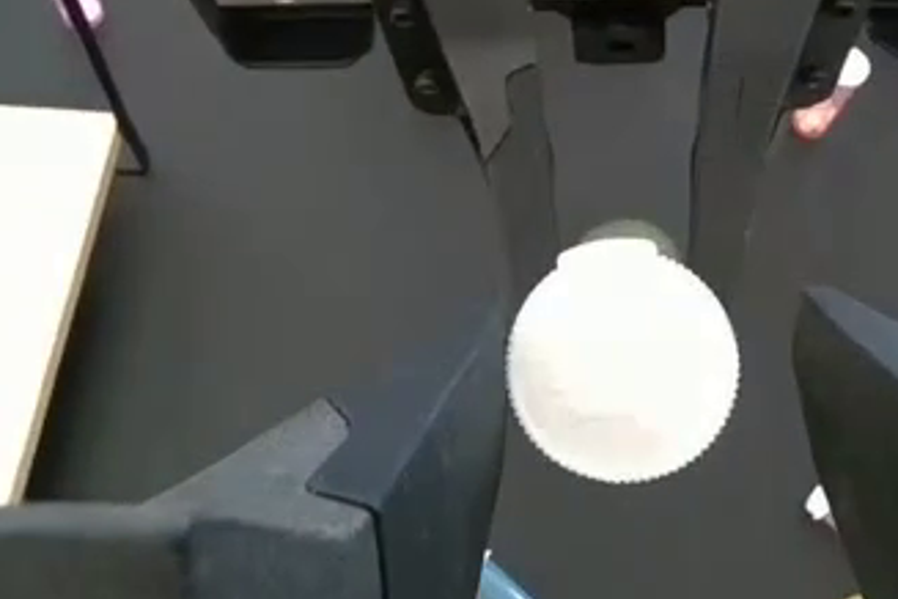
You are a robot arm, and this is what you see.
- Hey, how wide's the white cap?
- ~2.6 cm
